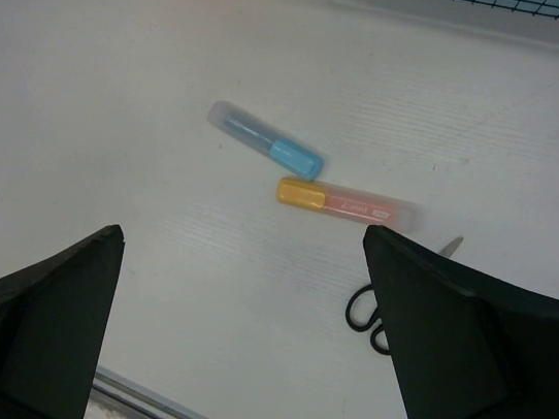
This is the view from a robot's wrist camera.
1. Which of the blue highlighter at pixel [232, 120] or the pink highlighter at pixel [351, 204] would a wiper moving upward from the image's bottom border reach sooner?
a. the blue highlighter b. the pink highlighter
b
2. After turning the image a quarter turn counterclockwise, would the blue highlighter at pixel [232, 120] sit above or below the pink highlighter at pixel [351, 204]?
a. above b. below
b
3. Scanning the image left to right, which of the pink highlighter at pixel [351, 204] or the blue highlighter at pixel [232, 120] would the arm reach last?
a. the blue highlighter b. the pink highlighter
b
